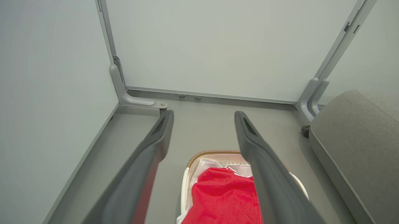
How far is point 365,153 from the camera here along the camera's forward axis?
0.412m

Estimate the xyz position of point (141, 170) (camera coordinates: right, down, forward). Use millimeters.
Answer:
(-26, 28, 66)

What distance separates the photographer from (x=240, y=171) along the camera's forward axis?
19.06 inches

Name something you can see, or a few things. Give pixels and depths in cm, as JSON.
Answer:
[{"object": "basket", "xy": [215, 152], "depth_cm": 45.1}, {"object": "clothing", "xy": [224, 196], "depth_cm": 38.0}]

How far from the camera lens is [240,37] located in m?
0.633

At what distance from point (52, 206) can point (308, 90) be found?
3.547 ft

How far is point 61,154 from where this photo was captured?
1.217 feet

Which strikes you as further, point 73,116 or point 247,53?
point 247,53

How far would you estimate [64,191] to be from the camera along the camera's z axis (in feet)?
1.266

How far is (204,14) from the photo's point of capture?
578 mm

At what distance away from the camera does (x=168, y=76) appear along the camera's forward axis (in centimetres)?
74.0

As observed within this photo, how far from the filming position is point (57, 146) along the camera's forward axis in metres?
0.355

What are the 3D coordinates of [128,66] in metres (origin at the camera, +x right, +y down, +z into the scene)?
(-0.332, -0.189, 0.703)

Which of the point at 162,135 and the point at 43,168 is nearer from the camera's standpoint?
the point at 162,135

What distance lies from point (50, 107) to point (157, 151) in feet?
1.323

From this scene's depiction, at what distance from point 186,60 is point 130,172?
26.50 inches

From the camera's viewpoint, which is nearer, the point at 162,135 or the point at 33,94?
the point at 162,135

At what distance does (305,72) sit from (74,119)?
94.7cm
